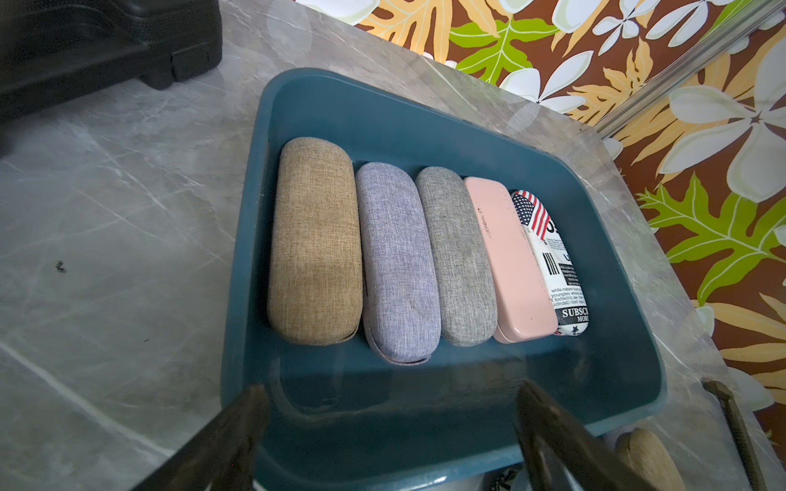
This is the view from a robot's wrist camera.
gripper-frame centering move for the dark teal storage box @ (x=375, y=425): 0.010 m left; 0.094 m down.
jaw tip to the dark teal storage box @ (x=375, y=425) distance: 0.106 m.
